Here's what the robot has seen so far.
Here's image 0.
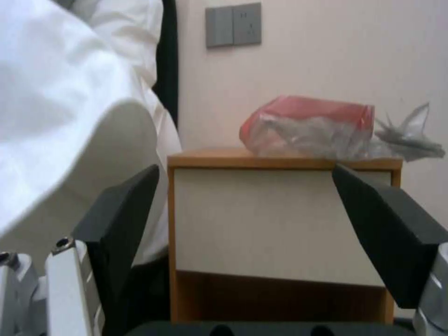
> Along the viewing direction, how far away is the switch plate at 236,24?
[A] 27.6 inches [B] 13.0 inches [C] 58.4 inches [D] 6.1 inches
A
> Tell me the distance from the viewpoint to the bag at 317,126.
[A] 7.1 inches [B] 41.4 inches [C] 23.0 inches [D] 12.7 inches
D
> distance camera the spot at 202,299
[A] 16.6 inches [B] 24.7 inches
B
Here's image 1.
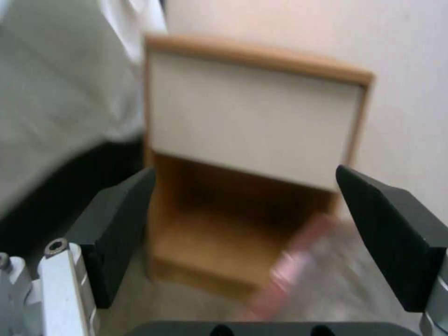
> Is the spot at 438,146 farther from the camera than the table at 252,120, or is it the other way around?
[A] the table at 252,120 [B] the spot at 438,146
B
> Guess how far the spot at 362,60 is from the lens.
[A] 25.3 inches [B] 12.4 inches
A
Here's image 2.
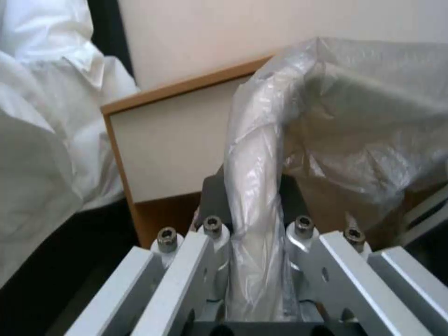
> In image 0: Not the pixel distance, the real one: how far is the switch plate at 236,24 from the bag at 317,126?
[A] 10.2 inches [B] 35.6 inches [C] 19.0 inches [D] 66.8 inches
C
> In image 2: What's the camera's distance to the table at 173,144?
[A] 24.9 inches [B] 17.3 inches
B
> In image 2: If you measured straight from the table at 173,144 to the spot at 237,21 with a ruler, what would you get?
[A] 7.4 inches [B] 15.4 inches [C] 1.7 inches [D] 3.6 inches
B
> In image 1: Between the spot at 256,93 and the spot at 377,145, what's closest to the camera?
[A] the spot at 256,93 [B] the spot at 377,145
A
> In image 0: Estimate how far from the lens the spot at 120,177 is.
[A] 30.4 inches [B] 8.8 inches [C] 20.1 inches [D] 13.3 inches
B
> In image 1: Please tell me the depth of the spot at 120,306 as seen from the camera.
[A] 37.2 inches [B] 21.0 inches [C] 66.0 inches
B
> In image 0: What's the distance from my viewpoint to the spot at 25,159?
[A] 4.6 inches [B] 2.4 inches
A
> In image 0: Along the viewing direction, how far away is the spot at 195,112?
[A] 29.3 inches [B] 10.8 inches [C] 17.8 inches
A
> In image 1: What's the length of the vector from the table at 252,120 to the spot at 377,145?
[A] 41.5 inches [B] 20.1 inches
B
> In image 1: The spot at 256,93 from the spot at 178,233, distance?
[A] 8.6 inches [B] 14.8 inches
B
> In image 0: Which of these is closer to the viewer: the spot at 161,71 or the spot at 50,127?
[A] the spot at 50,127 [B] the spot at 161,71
A
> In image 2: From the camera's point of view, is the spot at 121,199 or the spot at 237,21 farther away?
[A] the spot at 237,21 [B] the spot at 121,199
A
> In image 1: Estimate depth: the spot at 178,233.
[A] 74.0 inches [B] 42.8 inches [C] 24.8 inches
C
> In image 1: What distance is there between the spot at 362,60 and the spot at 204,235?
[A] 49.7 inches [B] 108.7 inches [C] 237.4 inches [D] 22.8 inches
D
